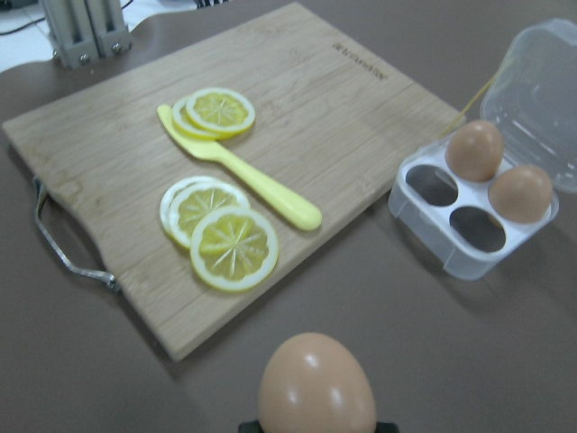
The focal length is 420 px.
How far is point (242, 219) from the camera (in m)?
0.293
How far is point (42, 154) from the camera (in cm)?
32.3
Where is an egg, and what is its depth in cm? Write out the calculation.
Location: (315, 388)
Opposite edges: (261, 382), (368, 382)
Apparent size = 368 - 261 = 107 px
True size ≈ 4.0 cm
Depth = focal length × true size / apparent size = 420 × 4.0 / 107 = 15.7 cm
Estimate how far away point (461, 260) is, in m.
0.300
